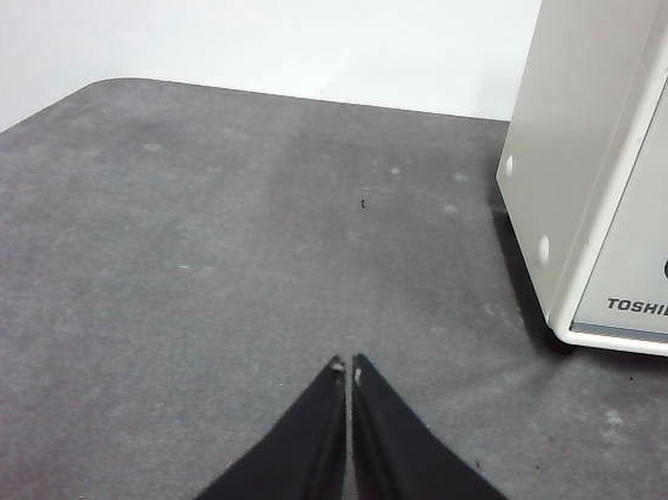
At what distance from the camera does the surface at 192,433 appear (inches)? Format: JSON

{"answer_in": 10}

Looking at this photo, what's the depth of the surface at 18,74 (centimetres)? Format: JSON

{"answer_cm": 72}

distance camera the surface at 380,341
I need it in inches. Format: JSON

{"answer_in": 13}

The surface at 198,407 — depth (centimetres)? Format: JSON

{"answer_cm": 27}

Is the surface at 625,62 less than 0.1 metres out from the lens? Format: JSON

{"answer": false}

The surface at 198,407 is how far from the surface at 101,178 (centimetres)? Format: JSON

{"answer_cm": 28}

